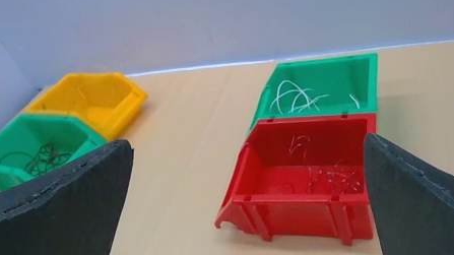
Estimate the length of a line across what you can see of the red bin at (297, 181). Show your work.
Physical size ≈ 12.6 cm
Opposite edges: (293, 233), (297, 117)
Size in pixels = √((297 - 293)² + (233 - 117)²) = 116 px
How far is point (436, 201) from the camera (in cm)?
8.7
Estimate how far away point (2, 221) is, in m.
0.075
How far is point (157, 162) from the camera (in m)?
0.612
